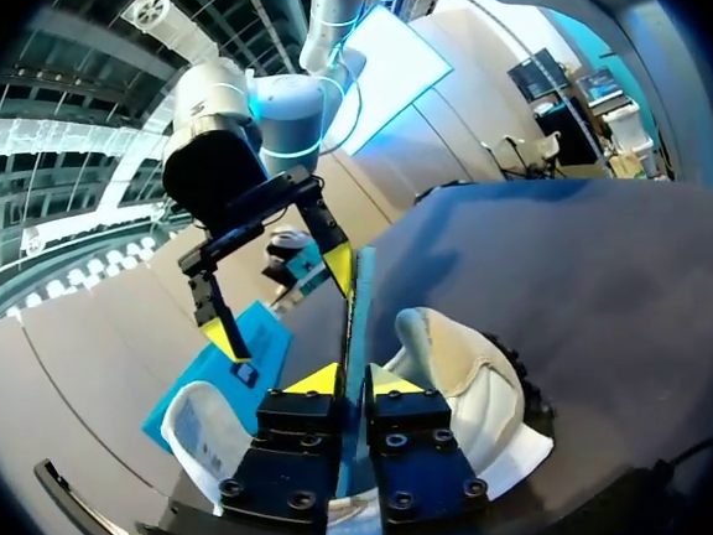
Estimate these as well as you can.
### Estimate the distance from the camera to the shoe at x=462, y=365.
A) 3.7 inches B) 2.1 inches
A)

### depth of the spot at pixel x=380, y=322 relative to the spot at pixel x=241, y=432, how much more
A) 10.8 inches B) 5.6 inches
A)

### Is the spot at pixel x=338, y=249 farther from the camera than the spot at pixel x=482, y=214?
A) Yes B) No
B)

